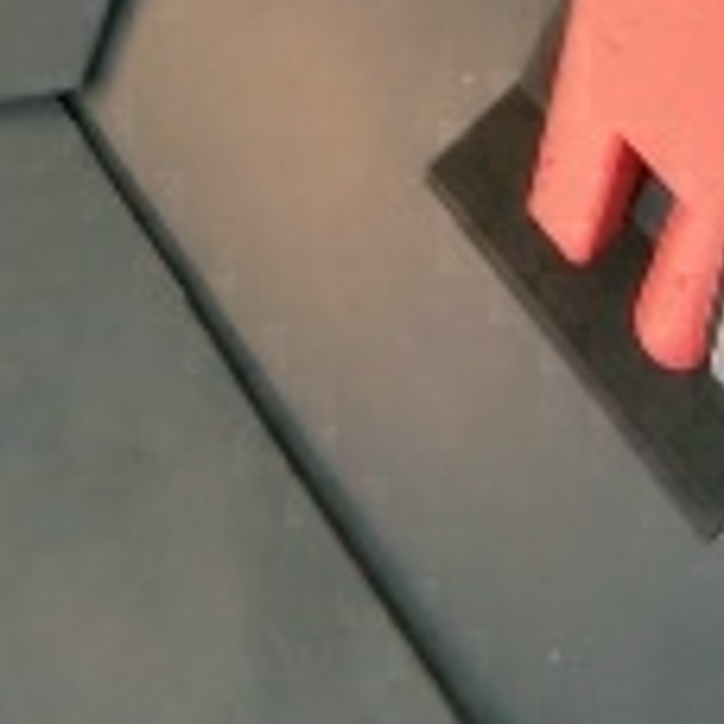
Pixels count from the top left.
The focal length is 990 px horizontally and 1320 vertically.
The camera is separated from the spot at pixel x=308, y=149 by 38.4 cm.
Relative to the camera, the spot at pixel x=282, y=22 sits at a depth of 38.3 cm.
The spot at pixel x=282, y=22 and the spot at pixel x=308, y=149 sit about 3.8 cm from each other.
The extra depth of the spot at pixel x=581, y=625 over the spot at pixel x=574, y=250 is 4.9 cm.
